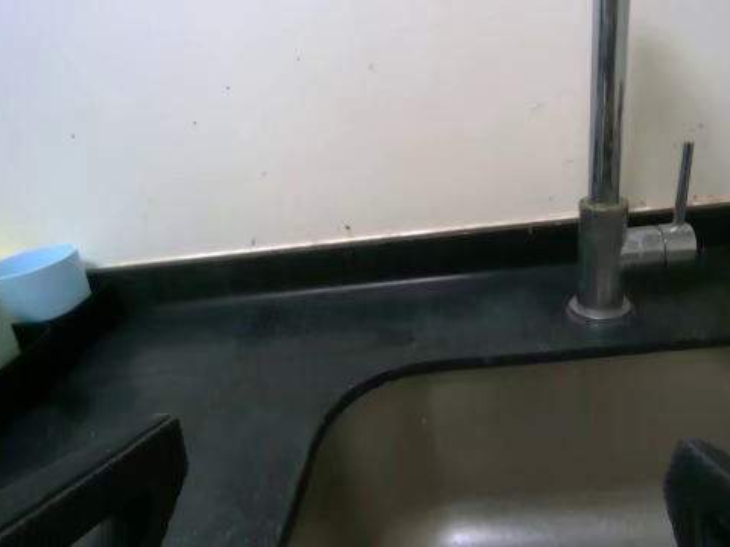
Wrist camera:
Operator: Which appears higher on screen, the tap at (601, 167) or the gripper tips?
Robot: the tap at (601, 167)
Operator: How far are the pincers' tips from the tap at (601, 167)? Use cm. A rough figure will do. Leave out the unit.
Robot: 31
